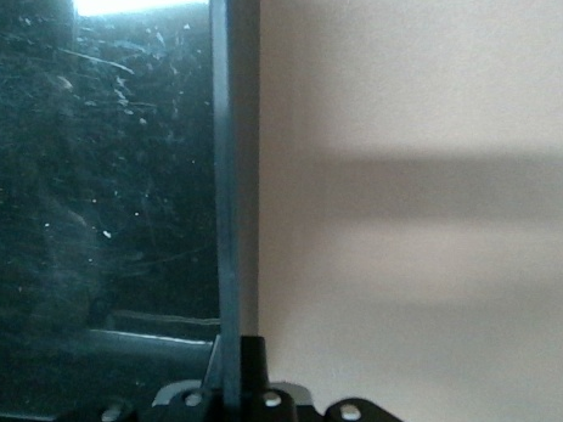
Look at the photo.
> What is the depth value of the wall at <227, 146>, in inches? Leave out the unit.
4.1
> What is the depth value of the point at <232, 356>, in inches? Leave out the unit.
4.6
> What is the depth value of the point at <433, 386>, in inches? Leave out the unit.
9.2
> What is the depth value of the point at <186, 271>, in inches? Leave out the unit.
8.8
> What is the depth value of the point at <9, 159>, in inches? Leave out the unit.
8.5
